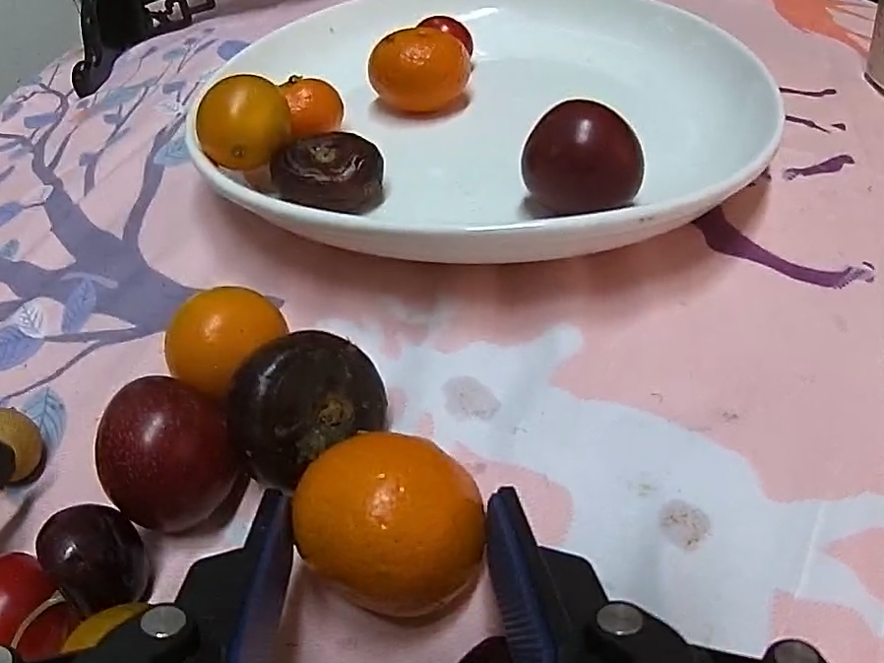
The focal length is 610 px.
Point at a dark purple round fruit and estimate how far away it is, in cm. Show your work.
Position in the image: (303, 404)
Edges: (233, 447), (369, 358)
Apparent size = √((369 - 233)² + (447 - 358)²) = 163 px
Physical size ≈ 4.0 cm
Depth = focal length · physical size / apparent size = 610 · 4.0 / 163 = 15.0 cm
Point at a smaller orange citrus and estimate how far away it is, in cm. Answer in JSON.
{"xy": [221, 335], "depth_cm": 15.2}
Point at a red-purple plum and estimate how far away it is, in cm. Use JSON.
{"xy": [165, 438], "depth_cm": 13.4}
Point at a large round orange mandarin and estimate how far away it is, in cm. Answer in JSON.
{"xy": [389, 521], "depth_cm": 10.7}
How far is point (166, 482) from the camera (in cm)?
13.3
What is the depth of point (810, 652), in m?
0.062
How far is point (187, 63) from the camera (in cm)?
38.4
